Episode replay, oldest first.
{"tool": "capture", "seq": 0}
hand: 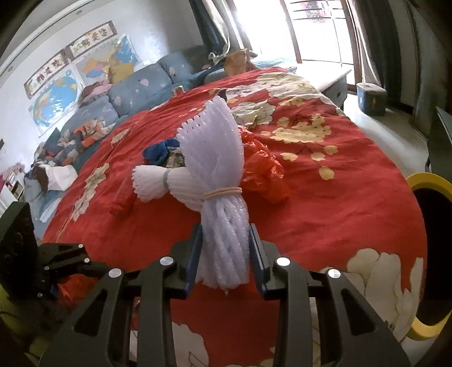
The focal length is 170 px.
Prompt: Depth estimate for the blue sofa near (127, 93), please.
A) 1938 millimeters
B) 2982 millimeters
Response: A

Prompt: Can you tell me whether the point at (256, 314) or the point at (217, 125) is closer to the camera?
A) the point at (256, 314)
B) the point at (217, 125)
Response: A

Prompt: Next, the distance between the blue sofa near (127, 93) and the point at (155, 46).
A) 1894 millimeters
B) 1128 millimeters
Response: B

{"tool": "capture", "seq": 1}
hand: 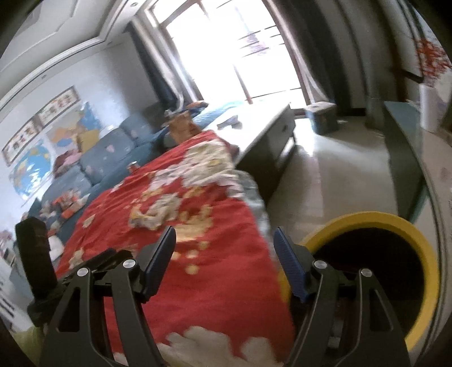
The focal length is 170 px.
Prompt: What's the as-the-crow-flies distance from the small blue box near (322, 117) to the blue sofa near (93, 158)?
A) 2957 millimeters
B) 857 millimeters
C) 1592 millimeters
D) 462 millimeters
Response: A

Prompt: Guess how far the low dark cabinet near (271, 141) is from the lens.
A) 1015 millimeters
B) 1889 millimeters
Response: A

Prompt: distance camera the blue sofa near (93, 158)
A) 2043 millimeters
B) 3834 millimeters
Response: A

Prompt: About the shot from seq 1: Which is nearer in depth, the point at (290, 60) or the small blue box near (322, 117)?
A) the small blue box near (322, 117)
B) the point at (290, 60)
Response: A

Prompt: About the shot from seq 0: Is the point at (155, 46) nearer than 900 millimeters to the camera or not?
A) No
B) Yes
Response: A

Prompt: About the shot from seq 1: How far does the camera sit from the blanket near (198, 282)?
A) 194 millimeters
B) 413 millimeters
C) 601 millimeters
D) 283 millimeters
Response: A

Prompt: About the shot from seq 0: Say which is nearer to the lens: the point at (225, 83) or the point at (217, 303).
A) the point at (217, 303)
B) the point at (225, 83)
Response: A

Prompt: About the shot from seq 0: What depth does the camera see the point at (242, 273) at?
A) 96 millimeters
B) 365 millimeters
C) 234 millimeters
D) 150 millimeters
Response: A

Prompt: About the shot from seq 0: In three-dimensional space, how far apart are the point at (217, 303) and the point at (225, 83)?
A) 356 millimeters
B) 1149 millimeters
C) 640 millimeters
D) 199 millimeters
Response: C

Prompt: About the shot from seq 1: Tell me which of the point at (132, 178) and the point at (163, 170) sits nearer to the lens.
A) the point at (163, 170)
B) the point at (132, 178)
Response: A

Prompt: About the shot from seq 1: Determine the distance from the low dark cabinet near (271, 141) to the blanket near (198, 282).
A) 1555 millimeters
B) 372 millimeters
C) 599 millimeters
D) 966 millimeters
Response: D

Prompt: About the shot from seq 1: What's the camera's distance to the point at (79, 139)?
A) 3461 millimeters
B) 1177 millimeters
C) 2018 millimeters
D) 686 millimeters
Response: C

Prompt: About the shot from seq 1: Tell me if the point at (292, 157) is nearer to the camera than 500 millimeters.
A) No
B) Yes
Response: A

